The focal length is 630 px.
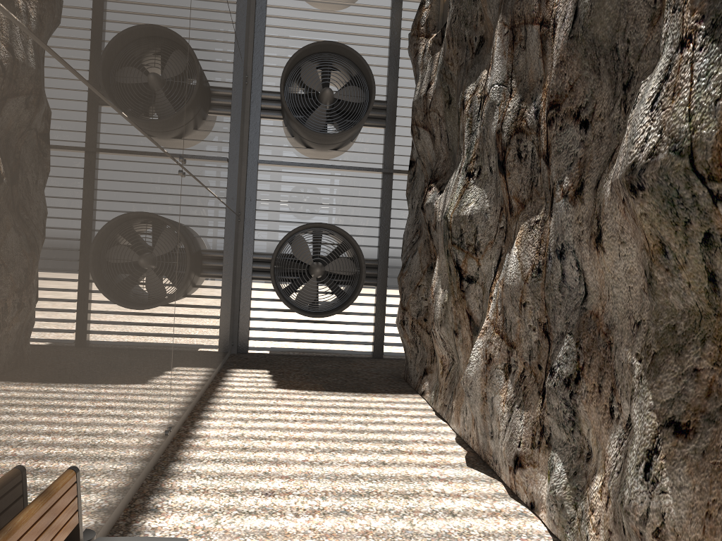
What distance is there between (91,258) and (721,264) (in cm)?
297

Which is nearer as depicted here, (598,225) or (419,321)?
(598,225)

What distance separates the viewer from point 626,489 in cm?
319

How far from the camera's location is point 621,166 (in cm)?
325

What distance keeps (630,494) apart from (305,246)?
8.33 m

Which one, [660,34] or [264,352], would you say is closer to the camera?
[660,34]

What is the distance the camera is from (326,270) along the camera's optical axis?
11513 mm

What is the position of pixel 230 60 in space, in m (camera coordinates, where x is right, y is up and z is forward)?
(-1.82, 2.93, 8.72)

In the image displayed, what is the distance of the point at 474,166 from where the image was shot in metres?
6.40

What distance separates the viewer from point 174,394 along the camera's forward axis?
5.75 m

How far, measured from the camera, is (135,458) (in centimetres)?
436

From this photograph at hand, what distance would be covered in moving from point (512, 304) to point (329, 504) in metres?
2.12

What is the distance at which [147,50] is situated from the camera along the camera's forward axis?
4082mm

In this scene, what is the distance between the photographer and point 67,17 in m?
2.67

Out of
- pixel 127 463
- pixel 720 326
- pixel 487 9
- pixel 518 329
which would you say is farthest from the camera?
pixel 487 9

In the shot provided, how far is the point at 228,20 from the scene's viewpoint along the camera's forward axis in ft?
27.0

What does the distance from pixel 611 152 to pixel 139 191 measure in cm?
298

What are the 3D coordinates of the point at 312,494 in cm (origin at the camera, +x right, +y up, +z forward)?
(-36, -169, 471)

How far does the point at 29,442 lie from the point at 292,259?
30.5 ft

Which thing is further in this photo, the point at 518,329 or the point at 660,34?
the point at 518,329

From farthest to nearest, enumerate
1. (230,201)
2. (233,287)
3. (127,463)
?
(233,287), (230,201), (127,463)

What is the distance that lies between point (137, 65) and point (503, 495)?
4059 mm

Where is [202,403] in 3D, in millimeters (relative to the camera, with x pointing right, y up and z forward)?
(-1891, -1588, 7469)
